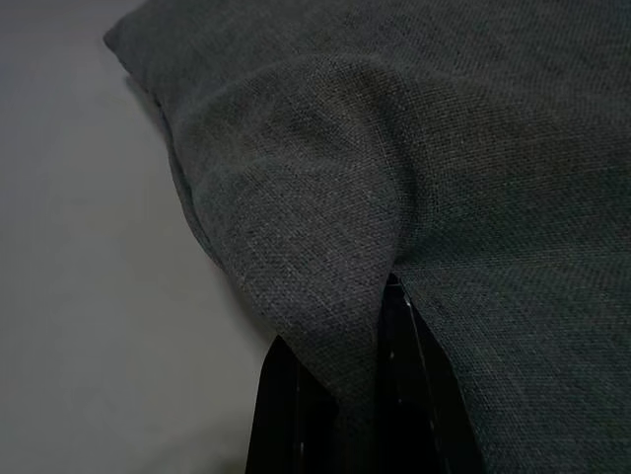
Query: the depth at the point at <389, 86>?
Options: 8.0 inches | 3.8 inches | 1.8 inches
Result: 3.8 inches
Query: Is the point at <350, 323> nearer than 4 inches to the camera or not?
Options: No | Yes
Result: Yes
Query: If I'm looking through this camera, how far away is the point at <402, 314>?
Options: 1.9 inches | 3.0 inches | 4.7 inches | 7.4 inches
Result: 3.0 inches
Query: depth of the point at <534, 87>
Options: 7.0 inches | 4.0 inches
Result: 4.0 inches
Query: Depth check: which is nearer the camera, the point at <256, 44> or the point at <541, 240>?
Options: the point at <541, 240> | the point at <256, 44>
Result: the point at <541, 240>
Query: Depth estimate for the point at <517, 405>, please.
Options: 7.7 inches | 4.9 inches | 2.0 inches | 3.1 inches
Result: 3.1 inches
